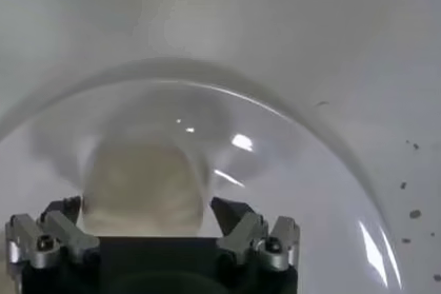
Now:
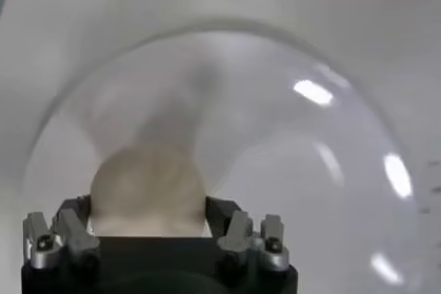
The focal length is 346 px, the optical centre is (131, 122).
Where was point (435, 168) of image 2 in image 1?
[405, 189]
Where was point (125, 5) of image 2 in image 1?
[25, 65]
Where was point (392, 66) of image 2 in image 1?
[335, 84]
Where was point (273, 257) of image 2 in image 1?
on the gripper
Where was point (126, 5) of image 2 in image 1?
[26, 64]
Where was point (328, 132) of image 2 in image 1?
[277, 173]
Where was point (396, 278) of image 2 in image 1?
out of view
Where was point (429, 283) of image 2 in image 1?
out of view
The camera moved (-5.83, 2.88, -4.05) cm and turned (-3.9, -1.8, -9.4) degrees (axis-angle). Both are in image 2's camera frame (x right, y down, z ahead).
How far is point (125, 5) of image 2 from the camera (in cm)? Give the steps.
In image 1: (25, 65)
Lens distortion: small
With the camera's turn undone = (25, 65) rotated by (3.9, 1.8, 9.4) degrees = (48, 25)
Parallax in x = 48 - 125 = -77 px
Pixels from centre = 48 - 131 = -83 px
Depth = (focal length * move right - pixels from centre * move ahead) / parallax = (346 * (-5.83) - (-83) * (-4.05)) / (-77) = (-2017.18 - 336.15) / (-77) = -2353.33 / (-77) = 30.6 cm
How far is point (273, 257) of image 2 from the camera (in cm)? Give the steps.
In image 1: it moves with the camera, so can't triangulate
Depth ~ 15.0 cm
